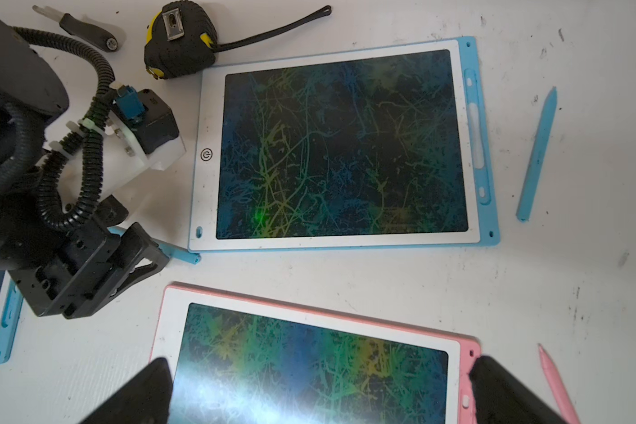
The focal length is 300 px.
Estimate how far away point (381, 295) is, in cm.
26.2
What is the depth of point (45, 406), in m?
0.28
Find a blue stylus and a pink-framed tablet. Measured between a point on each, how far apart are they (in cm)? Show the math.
Blue stylus: pixel (543, 132), depth ≈ 26.5 cm
Pink-framed tablet: pixel (306, 391), depth ≈ 25.1 cm
Gap across the image ≈ 29.1 cm
Depth gap = 26.5 − 25.1 = 1.4 cm
Straight-line distance = √(gap across the image² + depth gap²) = √(29.1² + 1.4²) = 29.1 cm
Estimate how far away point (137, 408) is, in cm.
8.1
